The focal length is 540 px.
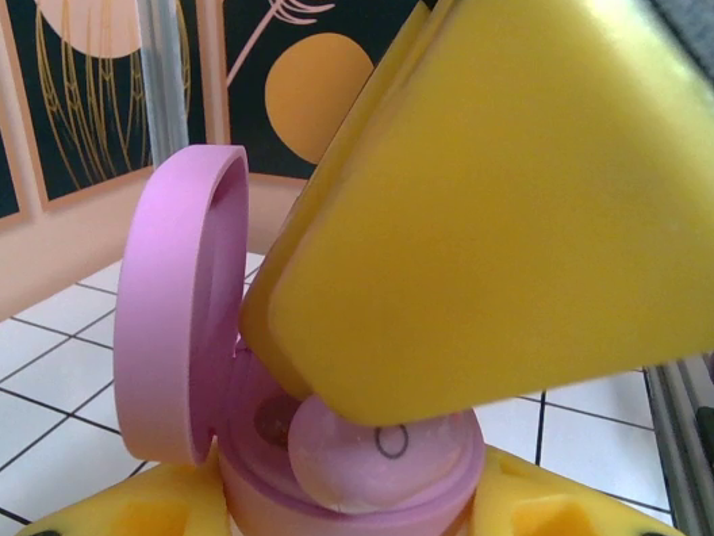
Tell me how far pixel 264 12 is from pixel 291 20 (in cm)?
4.2

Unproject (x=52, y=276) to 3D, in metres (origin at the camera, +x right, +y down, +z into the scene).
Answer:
(-0.401, 0.011, 0.682)

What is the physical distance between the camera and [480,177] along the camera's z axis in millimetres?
39

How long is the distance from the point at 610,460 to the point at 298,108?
23.15 inches

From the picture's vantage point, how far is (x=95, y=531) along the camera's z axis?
0.214ft

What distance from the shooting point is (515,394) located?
4.3 centimetres

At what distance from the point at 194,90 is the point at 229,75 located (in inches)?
2.66

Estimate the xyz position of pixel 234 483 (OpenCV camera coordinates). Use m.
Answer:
(-0.017, 0.030, 0.074)

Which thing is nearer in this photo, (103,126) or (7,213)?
(7,213)

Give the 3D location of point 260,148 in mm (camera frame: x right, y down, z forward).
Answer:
(-148, -183, 817)

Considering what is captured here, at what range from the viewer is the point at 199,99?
818 millimetres

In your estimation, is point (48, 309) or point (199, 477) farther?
point (48, 309)

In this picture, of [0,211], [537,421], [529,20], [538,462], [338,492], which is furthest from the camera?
[0,211]

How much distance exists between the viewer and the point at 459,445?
75 millimetres

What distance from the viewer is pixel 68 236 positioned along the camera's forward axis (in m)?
0.699

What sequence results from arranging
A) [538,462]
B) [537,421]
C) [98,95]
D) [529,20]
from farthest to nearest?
[98,95], [537,421], [538,462], [529,20]

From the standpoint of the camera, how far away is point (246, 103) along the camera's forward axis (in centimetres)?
79.6

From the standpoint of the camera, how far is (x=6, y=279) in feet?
2.028

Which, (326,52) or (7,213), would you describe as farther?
(326,52)

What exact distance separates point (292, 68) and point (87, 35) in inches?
10.62

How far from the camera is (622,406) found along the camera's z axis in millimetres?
528

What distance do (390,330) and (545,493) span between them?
0.049 m
